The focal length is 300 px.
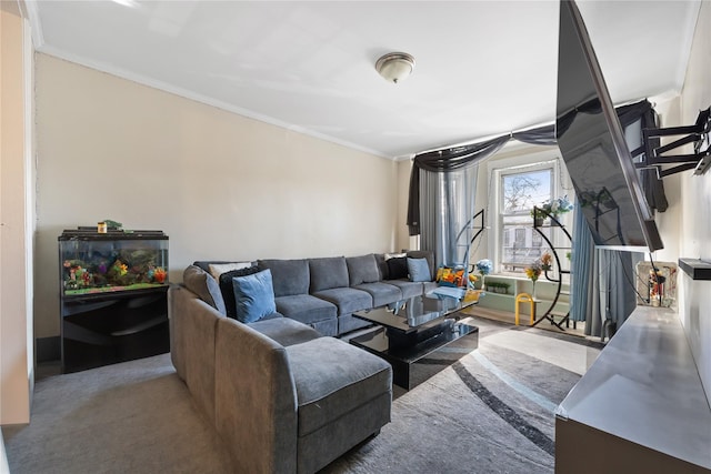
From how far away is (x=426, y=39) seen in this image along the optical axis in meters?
2.14

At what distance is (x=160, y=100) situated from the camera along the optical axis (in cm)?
292

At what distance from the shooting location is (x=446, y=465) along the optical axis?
148 centimetres

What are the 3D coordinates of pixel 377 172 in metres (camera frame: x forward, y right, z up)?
(5.16, 0.38, 1.12)

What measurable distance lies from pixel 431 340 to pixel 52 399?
9.01 ft

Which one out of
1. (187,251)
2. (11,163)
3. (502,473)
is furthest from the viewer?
(187,251)

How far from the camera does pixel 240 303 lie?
2514 mm

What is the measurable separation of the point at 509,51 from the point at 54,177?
3759mm

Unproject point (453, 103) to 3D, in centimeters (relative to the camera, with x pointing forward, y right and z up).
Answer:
(316, 105, 142)

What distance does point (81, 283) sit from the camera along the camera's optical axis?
93.4 inches

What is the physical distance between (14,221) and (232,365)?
5.46 ft

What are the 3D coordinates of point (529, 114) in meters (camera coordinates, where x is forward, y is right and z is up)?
(3.38, 1.98, 1.39)

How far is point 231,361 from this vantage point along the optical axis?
1406 millimetres

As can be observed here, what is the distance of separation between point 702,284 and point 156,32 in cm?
340

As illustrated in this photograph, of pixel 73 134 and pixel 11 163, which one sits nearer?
pixel 11 163

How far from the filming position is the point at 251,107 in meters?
3.35

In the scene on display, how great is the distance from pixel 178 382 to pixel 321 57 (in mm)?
2748

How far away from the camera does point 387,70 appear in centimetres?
241

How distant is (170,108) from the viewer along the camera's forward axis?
2.98 m

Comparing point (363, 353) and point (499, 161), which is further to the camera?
point (499, 161)

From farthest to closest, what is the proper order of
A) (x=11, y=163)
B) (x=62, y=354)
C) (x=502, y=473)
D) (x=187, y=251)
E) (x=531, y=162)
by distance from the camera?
(x=531, y=162) → (x=187, y=251) → (x=62, y=354) → (x=11, y=163) → (x=502, y=473)

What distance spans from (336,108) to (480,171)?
2.67m

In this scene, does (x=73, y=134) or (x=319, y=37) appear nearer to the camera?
(x=319, y=37)
